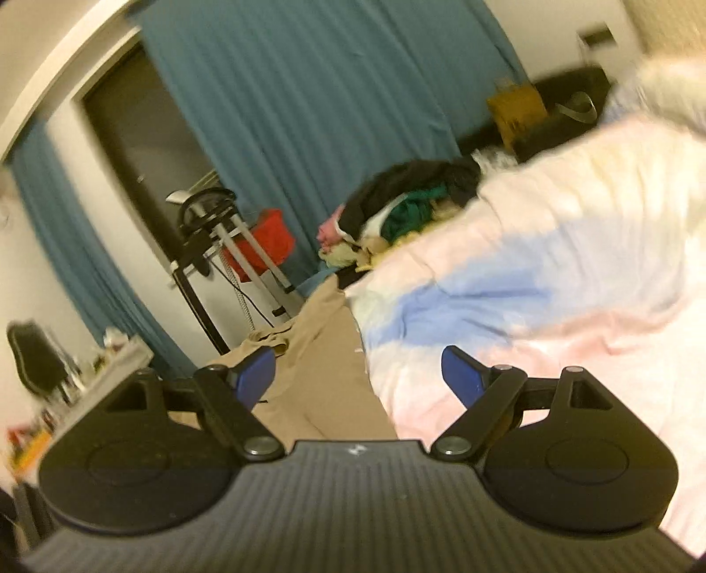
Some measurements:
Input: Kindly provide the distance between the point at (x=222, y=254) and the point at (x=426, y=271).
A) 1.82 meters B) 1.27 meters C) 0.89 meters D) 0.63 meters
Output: C)
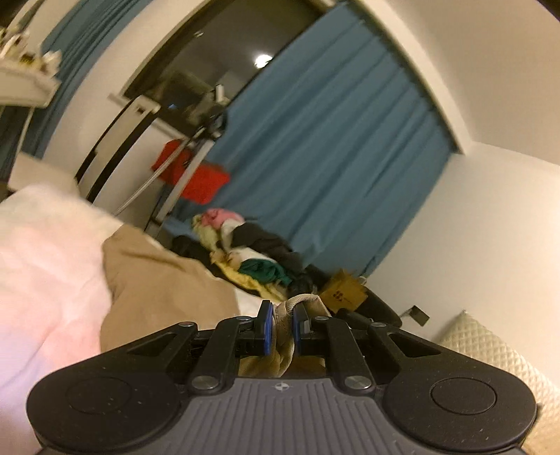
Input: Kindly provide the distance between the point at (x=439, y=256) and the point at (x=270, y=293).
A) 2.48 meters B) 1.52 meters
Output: B)
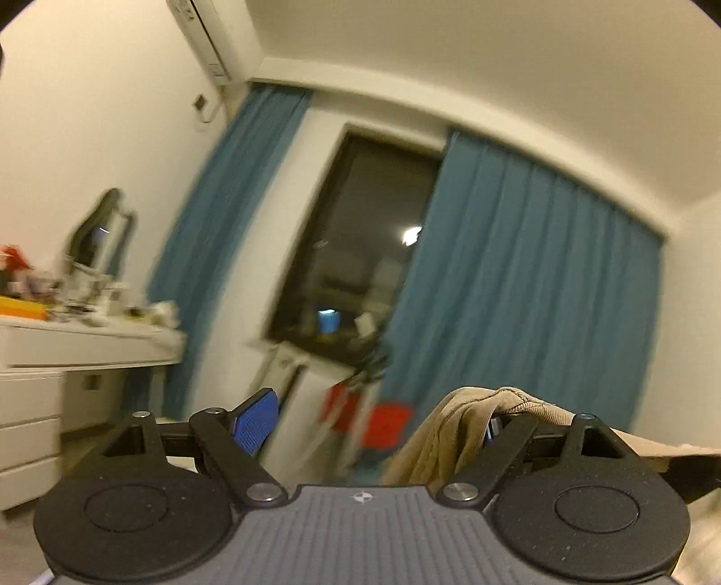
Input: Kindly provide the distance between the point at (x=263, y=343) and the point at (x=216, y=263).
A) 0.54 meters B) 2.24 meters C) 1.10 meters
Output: A)
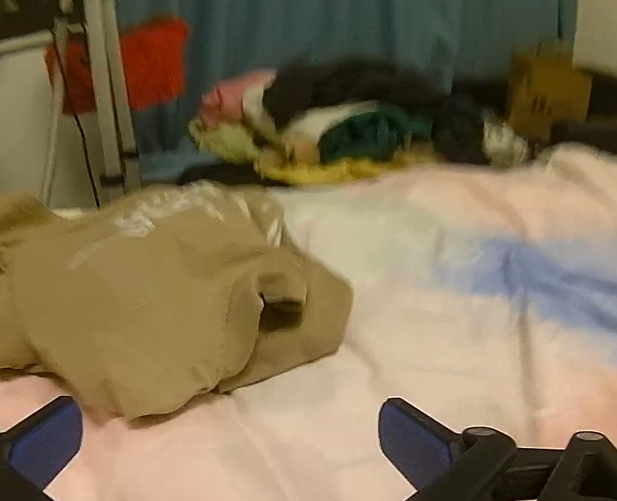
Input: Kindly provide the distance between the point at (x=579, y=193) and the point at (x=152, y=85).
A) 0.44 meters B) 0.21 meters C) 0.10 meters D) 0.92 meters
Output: D)
